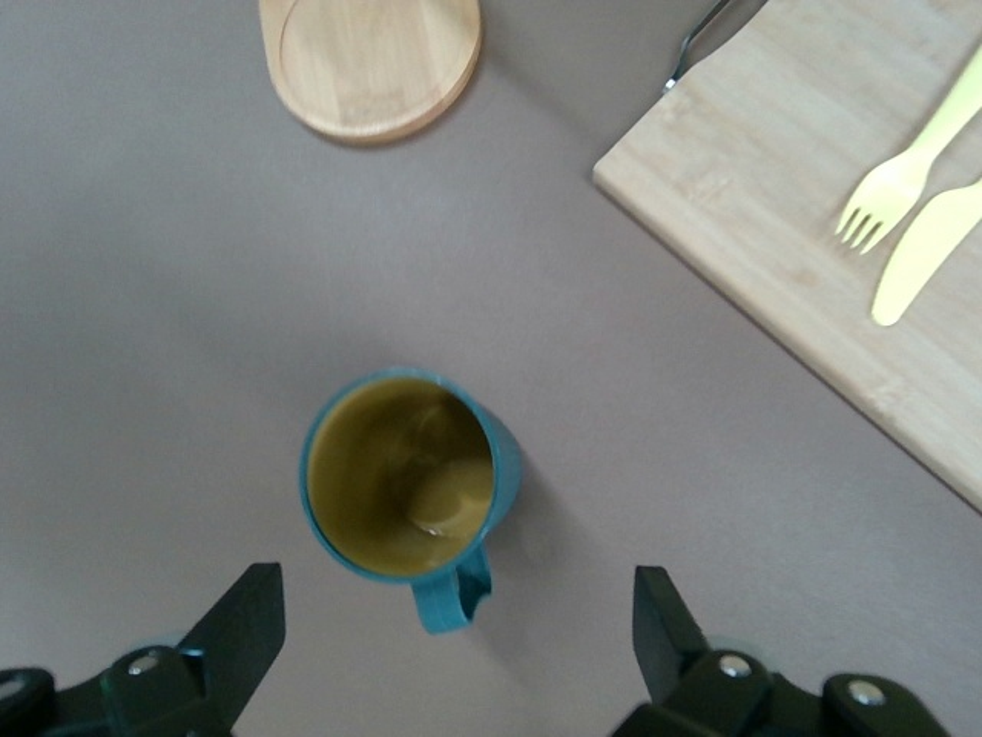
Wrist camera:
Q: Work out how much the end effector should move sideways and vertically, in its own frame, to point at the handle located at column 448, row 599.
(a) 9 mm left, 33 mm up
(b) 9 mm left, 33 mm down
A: (b)
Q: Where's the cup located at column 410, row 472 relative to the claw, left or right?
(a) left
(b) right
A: (a)
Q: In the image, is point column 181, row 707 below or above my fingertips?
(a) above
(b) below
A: (b)
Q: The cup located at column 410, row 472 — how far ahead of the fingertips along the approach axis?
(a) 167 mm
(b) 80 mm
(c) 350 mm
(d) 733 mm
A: (a)
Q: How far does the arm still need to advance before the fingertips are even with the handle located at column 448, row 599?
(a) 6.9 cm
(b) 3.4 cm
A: (a)
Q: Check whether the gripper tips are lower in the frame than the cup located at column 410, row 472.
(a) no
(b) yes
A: (b)
